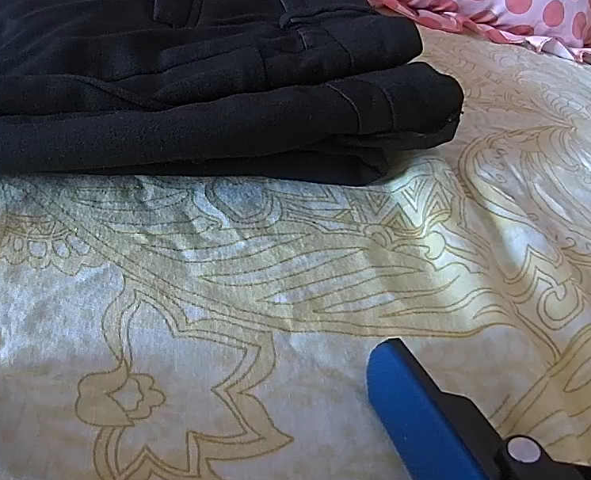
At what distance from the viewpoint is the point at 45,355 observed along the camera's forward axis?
0.109 meters

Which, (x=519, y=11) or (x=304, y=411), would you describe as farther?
(x=519, y=11)

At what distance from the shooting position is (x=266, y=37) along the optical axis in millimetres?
197

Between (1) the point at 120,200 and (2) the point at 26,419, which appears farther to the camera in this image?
(1) the point at 120,200

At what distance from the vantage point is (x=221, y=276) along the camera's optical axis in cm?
14.0

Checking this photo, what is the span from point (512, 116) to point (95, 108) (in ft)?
0.748

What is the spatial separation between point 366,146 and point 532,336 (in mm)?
88

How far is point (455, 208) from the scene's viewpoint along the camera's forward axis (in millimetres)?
170

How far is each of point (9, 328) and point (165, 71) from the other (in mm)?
113

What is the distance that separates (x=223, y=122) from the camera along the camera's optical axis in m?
0.152

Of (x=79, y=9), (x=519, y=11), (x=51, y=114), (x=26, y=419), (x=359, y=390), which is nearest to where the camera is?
(x=26, y=419)

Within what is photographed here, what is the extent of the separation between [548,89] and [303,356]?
0.301 m

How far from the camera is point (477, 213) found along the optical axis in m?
0.176

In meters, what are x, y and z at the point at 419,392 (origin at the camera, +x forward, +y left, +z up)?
(0.095, -0.026, -0.030)

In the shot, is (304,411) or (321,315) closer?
(304,411)

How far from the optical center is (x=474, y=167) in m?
0.203

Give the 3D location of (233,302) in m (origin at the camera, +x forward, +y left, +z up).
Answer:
(0.133, 0.017, -0.017)

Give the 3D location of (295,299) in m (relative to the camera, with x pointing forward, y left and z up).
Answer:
(0.138, 0.000, -0.017)

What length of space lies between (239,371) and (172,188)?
0.077 metres

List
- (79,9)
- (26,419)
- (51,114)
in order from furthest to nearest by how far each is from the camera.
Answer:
(79,9), (51,114), (26,419)

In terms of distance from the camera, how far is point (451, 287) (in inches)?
5.88

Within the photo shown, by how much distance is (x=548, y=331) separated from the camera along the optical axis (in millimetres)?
140
